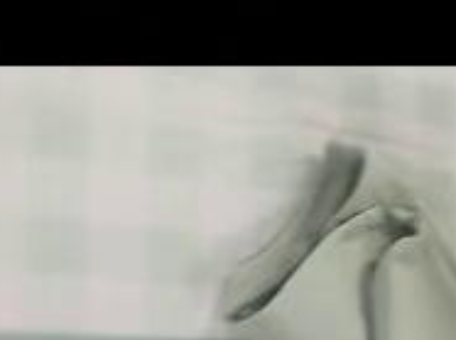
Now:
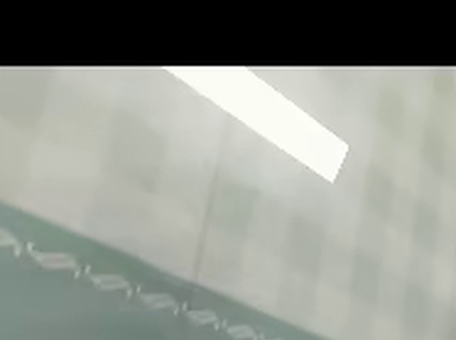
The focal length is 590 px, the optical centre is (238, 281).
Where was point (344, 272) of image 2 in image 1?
[412, 283]
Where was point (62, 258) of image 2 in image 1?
out of view
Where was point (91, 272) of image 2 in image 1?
out of view
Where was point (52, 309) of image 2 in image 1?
out of view
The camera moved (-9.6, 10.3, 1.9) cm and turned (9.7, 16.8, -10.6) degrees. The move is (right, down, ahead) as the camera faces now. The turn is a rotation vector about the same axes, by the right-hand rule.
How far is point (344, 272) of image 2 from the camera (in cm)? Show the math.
In image 1: (412, 283)
Lens distortion: small
With the camera's turn undone = (412, 283) rotated by (-9.7, -16.8, 10.6) degrees = (224, 398)
Shift in y = 398 - 272 = 126 px
Pixels from centre = 398 - 281 = 117 px
Depth = (focal length × move down - pixels from centre × move ahead) / shift = (590 × 10.3 - 117 × 1.9) / 126 = (6077 - 222.3) / 126 = 5854.7 / 126 = 46.5 cm
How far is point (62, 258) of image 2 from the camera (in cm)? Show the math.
In image 1: out of view, so can't triangulate
Estimated depth ≈ 31.3 cm
